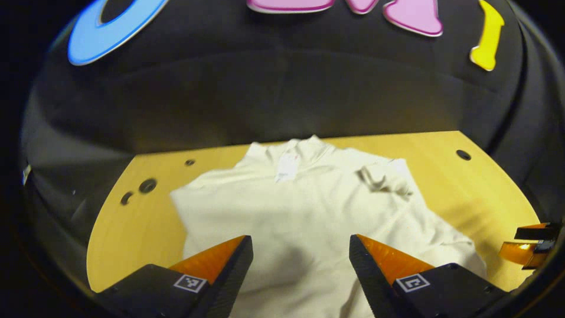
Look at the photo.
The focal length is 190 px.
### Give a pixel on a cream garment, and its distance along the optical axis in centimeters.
(x=307, y=222), 26.7 centimetres

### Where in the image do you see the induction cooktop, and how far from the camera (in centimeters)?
not in view

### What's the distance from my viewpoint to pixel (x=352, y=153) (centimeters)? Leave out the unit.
38.5

